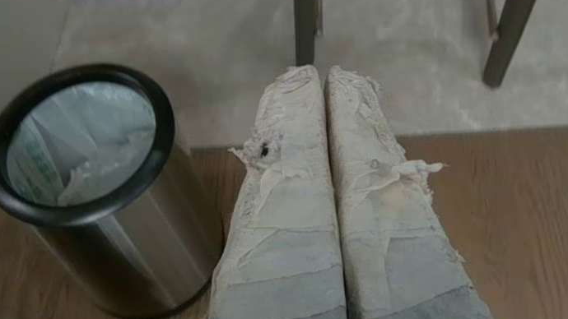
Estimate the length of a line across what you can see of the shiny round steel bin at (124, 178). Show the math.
Physical span ~ 18.4 cm
Endpoints: (51, 252), (175, 128)
Span in pixels = sqrt((175 - 51)**2 + (252 - 128)**2) = 175 px
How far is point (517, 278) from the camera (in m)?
0.776
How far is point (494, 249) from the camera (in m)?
0.801
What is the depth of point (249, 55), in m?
1.052
